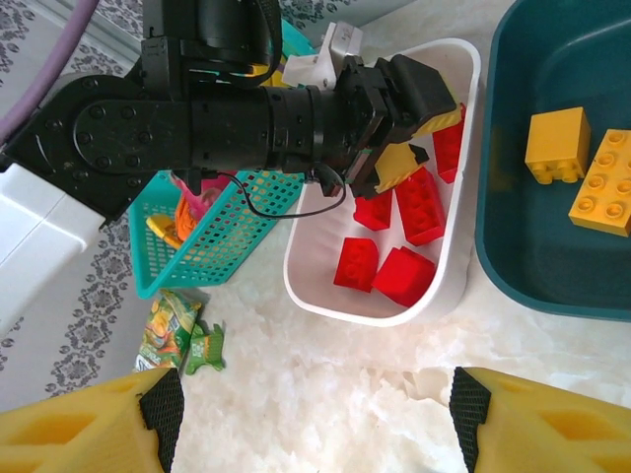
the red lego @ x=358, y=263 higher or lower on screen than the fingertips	higher
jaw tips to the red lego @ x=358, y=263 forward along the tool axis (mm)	247
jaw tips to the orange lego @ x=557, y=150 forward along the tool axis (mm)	193
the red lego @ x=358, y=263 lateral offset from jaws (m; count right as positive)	+0.04
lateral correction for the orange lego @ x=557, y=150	right
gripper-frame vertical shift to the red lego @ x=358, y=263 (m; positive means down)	+0.10
